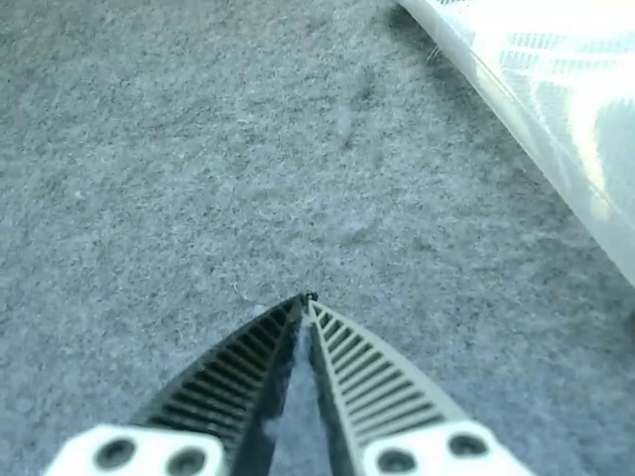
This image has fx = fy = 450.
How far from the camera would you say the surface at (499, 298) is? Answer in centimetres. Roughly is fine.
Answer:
14 centimetres
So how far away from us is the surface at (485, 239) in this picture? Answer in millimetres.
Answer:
150 millimetres
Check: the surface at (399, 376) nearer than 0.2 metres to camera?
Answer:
Yes
